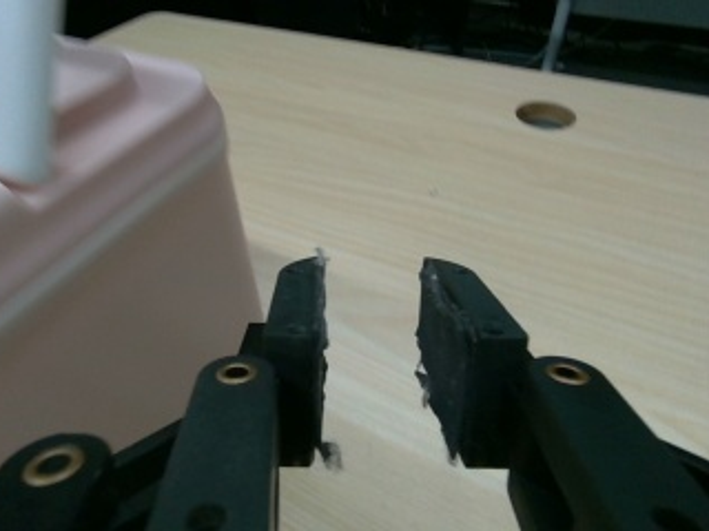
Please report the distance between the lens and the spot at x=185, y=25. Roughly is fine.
~24 inches

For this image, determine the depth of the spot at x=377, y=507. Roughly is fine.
~8 inches

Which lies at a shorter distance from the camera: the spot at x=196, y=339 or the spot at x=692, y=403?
the spot at x=196, y=339

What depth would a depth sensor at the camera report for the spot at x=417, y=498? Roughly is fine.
~8 inches

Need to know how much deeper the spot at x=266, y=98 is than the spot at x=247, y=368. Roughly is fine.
~15 inches

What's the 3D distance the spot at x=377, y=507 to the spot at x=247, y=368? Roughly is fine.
~6 inches

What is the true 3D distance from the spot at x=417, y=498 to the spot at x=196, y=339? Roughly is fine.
~5 inches

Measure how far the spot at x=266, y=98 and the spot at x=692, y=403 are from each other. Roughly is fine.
~16 inches

